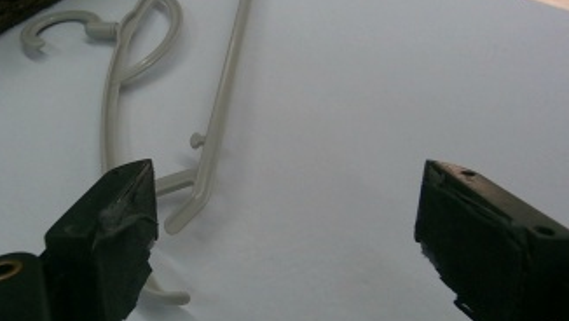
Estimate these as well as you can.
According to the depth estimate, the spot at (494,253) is 7.7 centimeters from the camera.
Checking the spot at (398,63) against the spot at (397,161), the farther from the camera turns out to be the spot at (398,63).
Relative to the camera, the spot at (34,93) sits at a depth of 26.9 centimeters.
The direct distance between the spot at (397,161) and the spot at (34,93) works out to 26.6 centimeters.
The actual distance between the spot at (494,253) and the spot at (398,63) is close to 25.6 centimeters.
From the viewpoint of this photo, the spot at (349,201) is 23.5 centimeters away.
